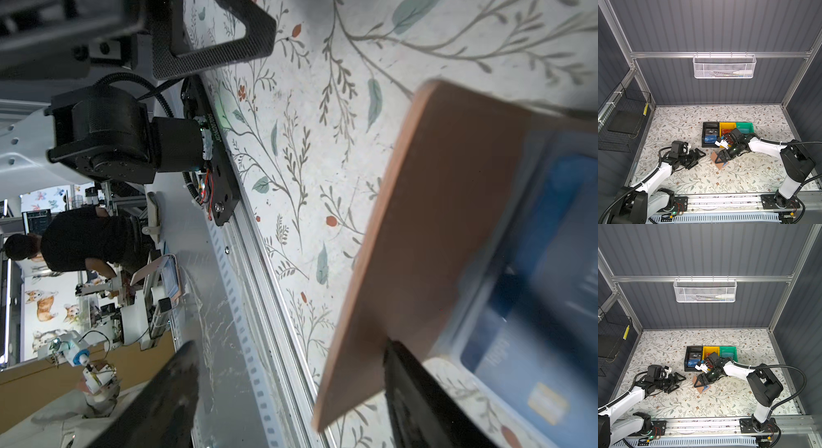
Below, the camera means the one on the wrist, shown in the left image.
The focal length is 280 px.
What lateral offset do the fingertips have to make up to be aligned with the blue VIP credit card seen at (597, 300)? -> For the blue VIP credit card seen at (597, 300): 3.7 in right.
